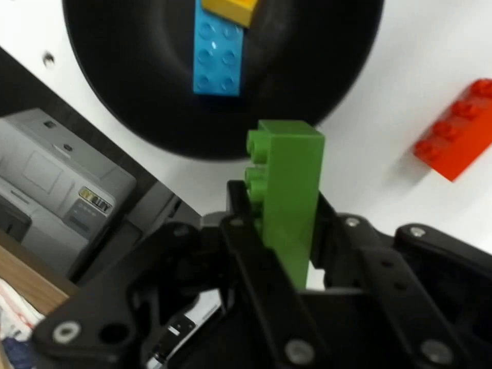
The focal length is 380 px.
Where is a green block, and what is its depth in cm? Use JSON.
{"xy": [294, 179], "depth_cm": 14.1}
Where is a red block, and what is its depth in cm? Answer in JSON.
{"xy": [473, 127], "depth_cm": 23.1}
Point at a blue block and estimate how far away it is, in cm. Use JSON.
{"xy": [217, 59], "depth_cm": 24.8}
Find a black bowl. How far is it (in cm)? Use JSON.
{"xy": [298, 72], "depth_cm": 24.4}
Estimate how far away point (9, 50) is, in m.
0.296
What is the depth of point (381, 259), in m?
0.099
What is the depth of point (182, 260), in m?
0.114
